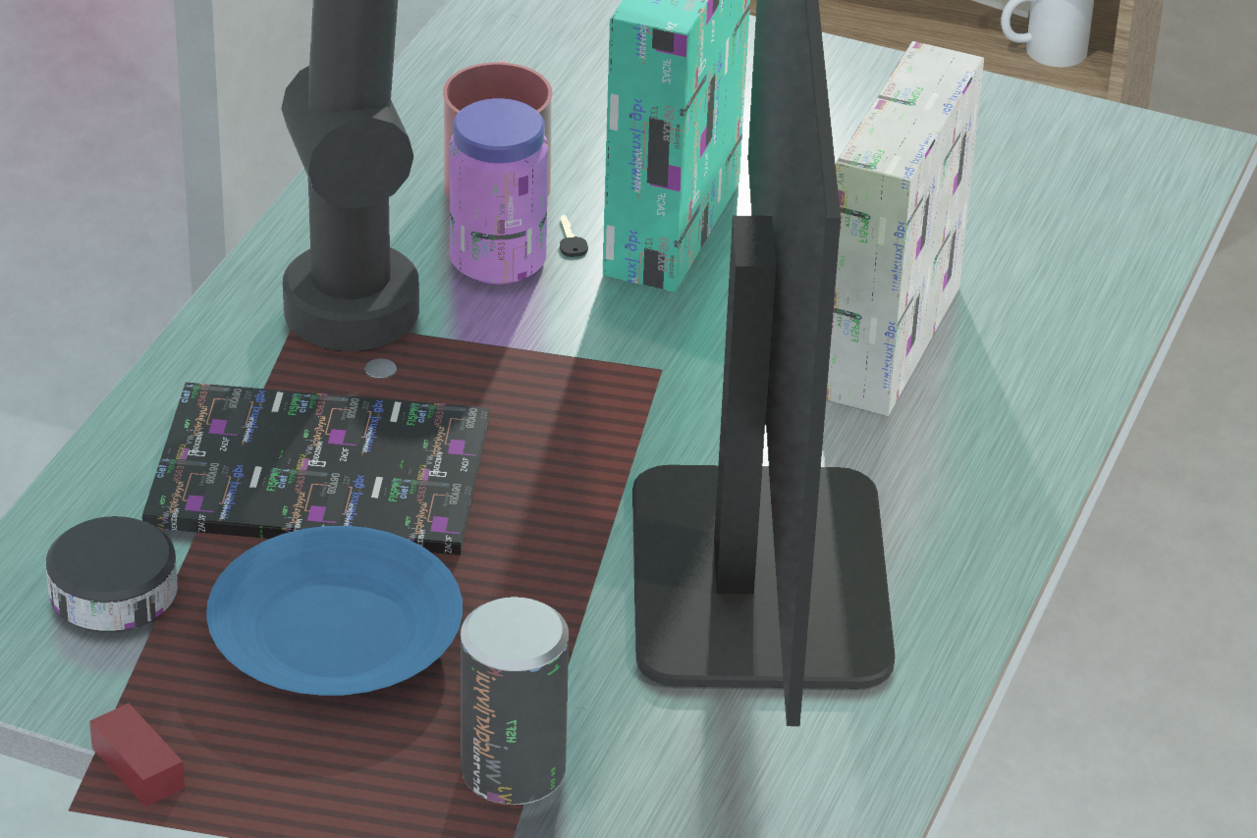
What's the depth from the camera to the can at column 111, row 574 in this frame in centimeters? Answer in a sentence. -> The distance from the camera to the can at column 111, row 574 comes out to 231 cm.
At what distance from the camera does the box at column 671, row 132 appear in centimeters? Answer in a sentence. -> The box at column 671, row 132 is at a depth of 254 cm.
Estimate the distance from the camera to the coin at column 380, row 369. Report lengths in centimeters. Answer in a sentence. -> The camera depth at the coin at column 380, row 369 is 254 cm.
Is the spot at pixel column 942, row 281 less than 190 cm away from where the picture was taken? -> No
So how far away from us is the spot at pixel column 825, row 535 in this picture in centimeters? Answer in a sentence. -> The z-distance from the camera to the spot at pixel column 825, row 535 is 240 cm.
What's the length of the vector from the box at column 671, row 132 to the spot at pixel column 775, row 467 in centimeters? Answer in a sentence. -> The vector from the box at column 671, row 132 to the spot at pixel column 775, row 467 has a length of 44 cm.
